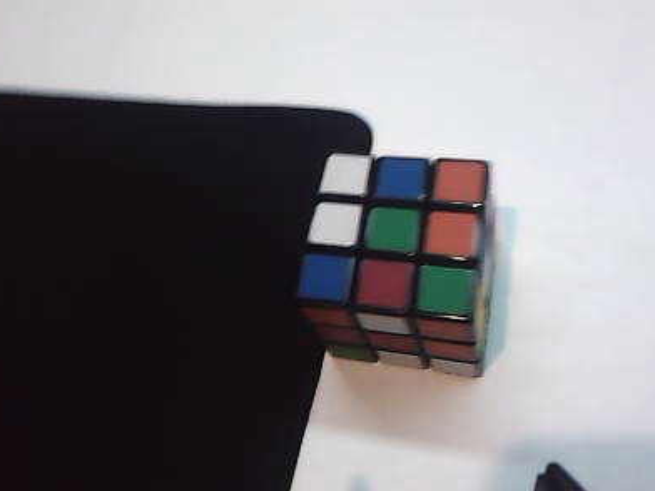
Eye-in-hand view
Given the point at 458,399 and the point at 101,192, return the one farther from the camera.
point at 101,192
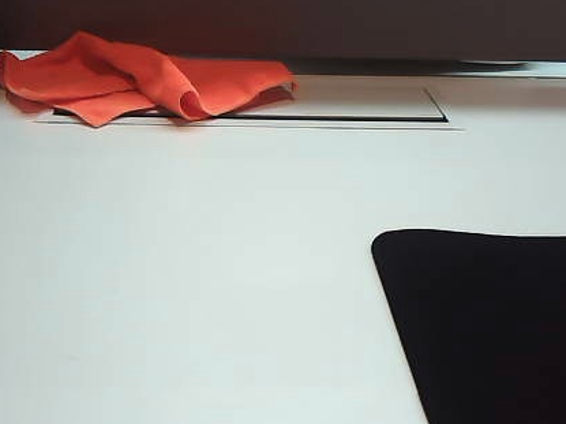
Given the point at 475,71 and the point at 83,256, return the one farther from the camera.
point at 475,71
